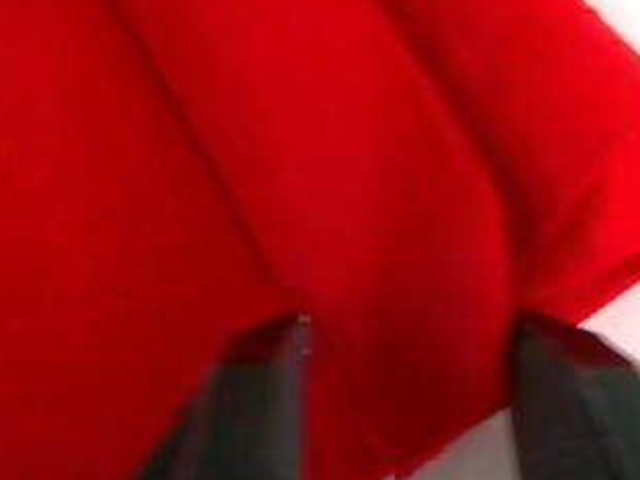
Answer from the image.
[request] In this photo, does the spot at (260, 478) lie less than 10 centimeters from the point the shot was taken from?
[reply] Yes.
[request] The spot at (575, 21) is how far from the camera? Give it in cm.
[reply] 10.0 centimeters.
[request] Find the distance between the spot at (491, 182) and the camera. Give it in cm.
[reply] 9.8 centimeters.
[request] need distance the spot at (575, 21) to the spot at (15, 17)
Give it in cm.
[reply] 8.6 centimeters.
